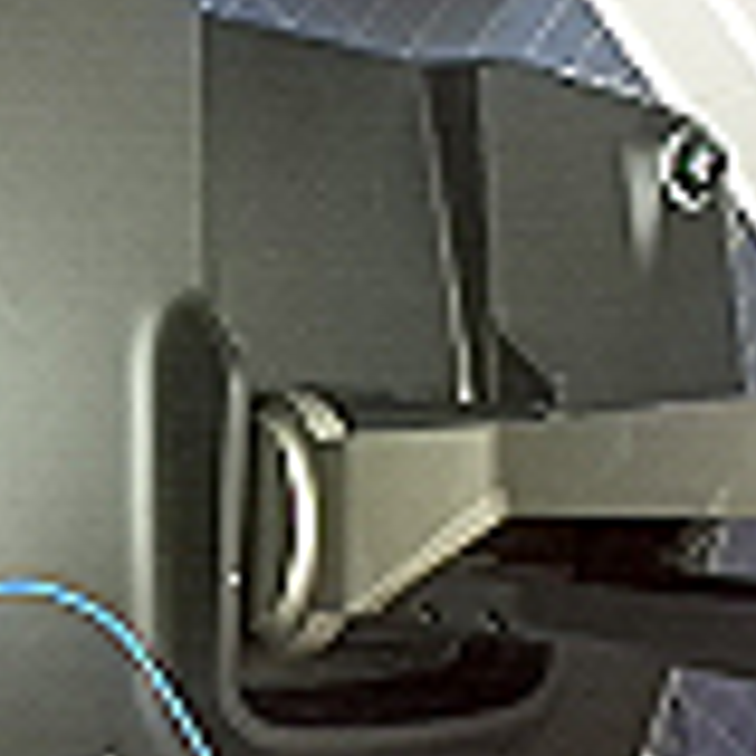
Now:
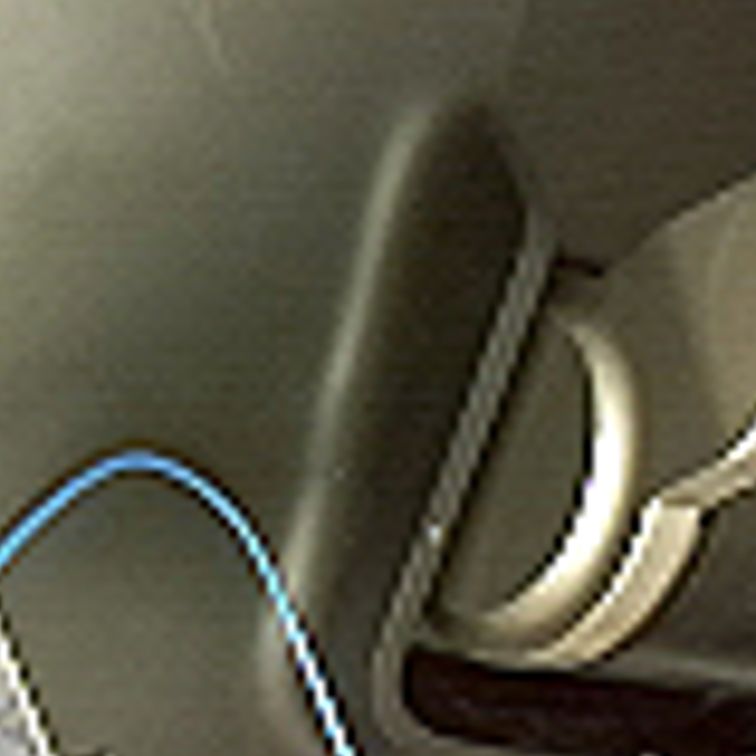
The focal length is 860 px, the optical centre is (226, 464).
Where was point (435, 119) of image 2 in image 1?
[162, 321]
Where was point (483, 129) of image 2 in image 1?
[195, 320]
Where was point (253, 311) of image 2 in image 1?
[72, 465]
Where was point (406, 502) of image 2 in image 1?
[202, 557]
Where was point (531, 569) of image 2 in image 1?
[277, 577]
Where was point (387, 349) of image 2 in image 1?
[168, 468]
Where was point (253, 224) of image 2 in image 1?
[59, 411]
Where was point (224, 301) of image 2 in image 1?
[52, 463]
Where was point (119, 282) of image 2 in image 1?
out of view
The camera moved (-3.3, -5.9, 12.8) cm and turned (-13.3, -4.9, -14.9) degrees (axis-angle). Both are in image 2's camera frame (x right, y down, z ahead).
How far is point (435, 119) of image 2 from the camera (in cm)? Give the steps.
Match in image 1: (162, 321)
Lens distortion: small
Without the rotation = (162, 321) rotated by (13.3, 4.9, 14.9) degrees = (302, 103)
Parallax in x = 302 − 435 = -133 px
Pixels from centre = 302 − 226 = 76 px
Depth = (focal length × move right − pixels from centre × move ahead) / parallax = (860 × (-3.3) − 76 × 12.8) / (-133) = (-2838 − 972.8) / (-133) = -3810.8 / (-133) = 28.7 cm
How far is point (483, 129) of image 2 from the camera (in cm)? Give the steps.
Match in image 1: (195, 320)
Lens distortion: small
Without the rotation = (195, 320) rotated by (13.3, 4.9, 14.9) degrees = (337, 110)
Parallax in x = 337 − 483 = -146 px
Pixels from centre = 337 − 226 = 111 px
Depth = (focal length × move right − pixels from centre × move ahead) / parallax = (860 × (-3.3) − 111 × 12.8) / (-146) = (-2838 − 1420.8) / (-146) = -4258.8 / (-146) = 29.2 cm
